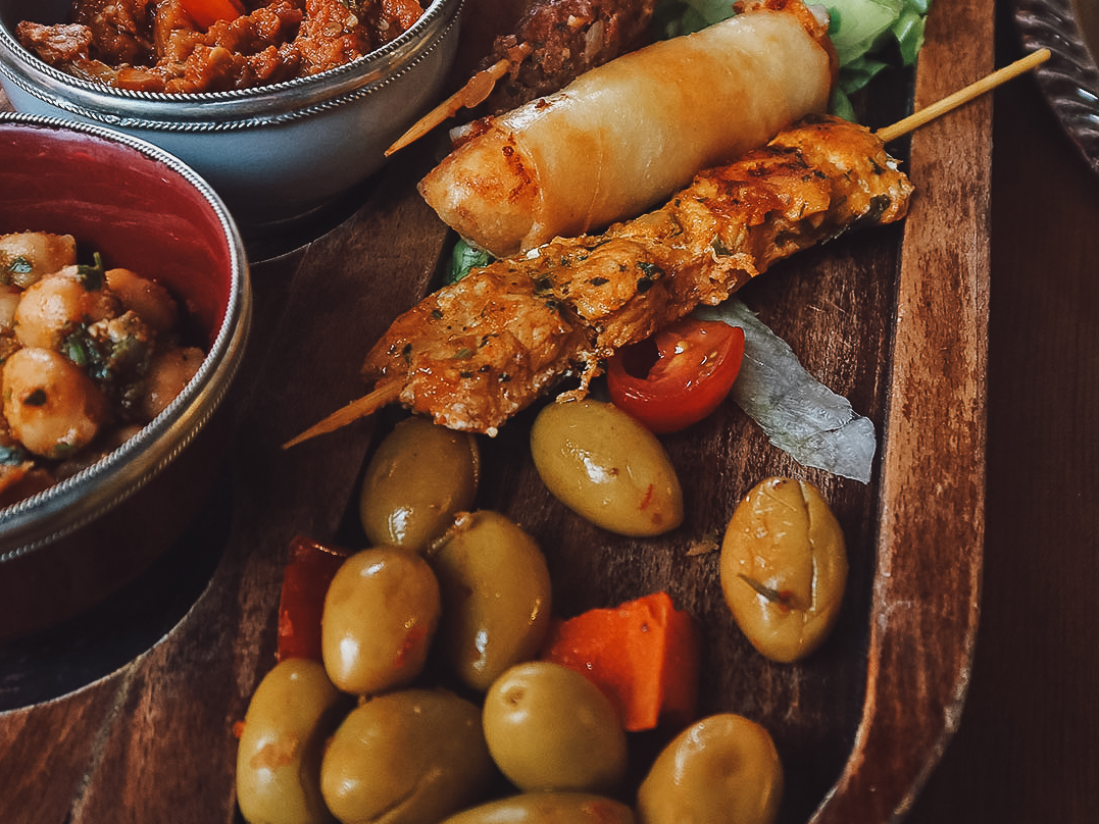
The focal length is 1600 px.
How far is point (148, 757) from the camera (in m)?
0.27
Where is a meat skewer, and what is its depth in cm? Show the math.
Pixel: (635, 274)
Edge pixels: (288, 445), (1048, 54)
Span in pixels = sqrt((1048 - 288)^2 + (445 - 54)^2) = 855 px
True span ≈ 18.0 cm
Distance = focal length * true span / span in pixels = 1600 * 18.0 / 855 = 33.7 cm
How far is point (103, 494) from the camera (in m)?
0.25
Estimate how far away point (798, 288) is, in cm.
35.8
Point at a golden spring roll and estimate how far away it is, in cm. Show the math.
Pixel: (633, 127)
Edge pixels: (442, 215), (828, 43)
Span in pixels = sqrt((828 - 442)^2 + (215 - 43)^2) = 423 px
True span ≈ 9.5 cm
Distance = focal length * true span / span in pixels = 1600 * 9.5 / 423 = 35.9 cm
